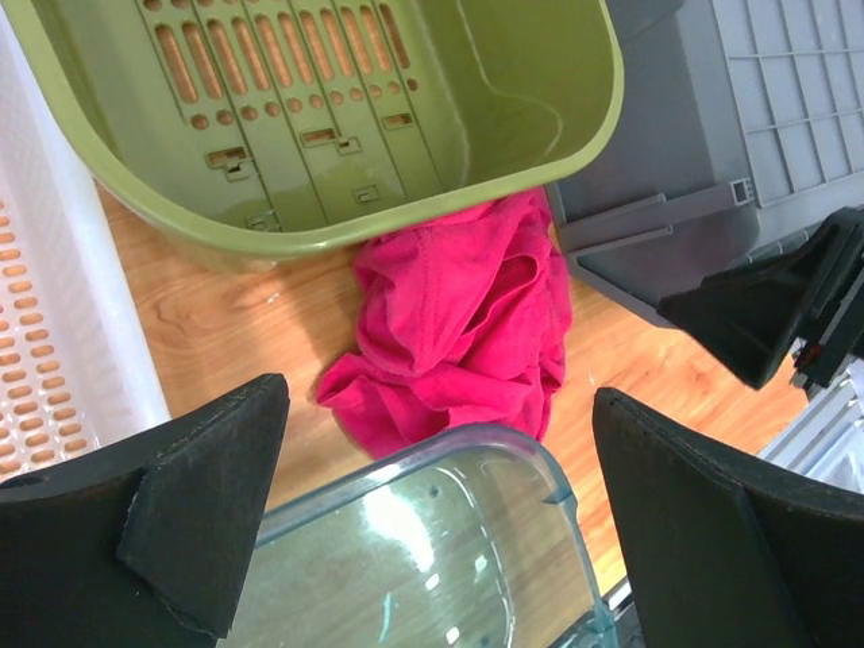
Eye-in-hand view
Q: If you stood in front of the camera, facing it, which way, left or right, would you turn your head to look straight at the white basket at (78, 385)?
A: right
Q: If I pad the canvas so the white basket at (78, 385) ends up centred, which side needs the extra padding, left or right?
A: left
